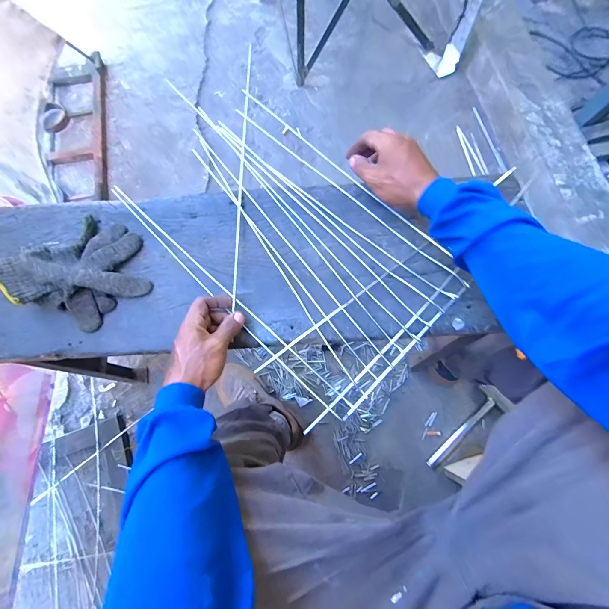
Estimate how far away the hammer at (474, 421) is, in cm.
75.0
